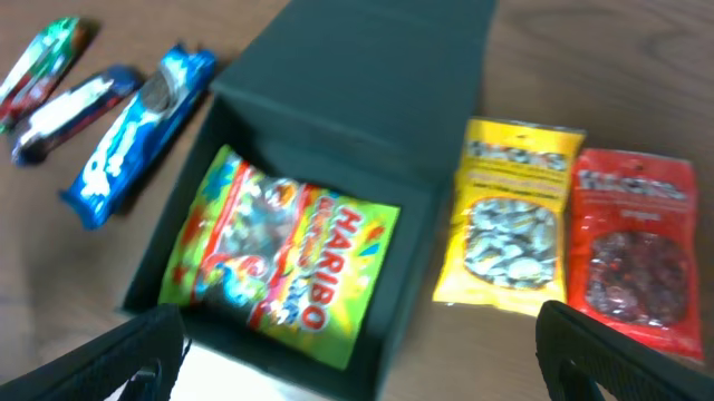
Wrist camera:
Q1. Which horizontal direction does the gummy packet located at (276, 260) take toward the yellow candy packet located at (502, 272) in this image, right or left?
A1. right

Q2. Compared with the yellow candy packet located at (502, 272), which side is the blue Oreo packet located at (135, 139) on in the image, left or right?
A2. left

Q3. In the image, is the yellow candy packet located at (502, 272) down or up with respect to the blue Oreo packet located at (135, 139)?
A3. down

